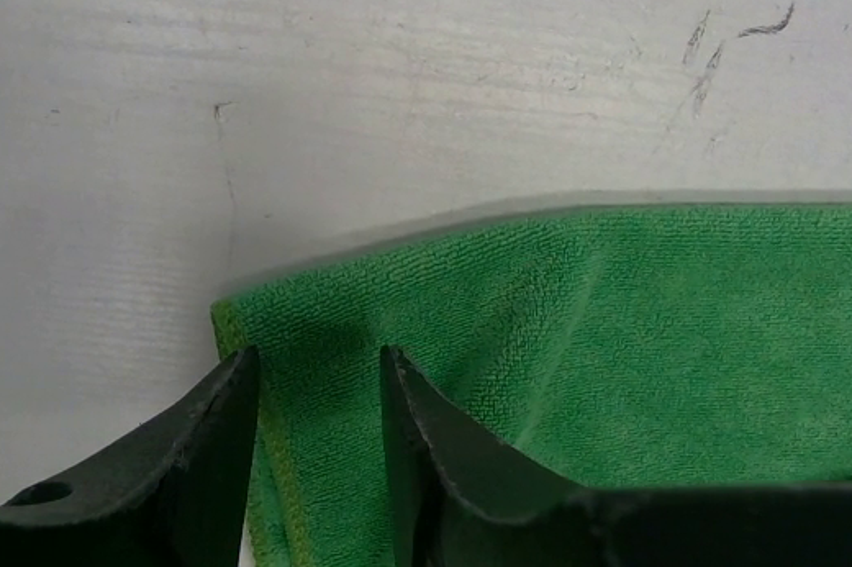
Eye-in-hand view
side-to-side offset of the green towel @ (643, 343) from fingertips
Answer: Right: 8.8 centimeters
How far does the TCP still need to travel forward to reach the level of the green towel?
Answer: Approx. 1.7 centimeters
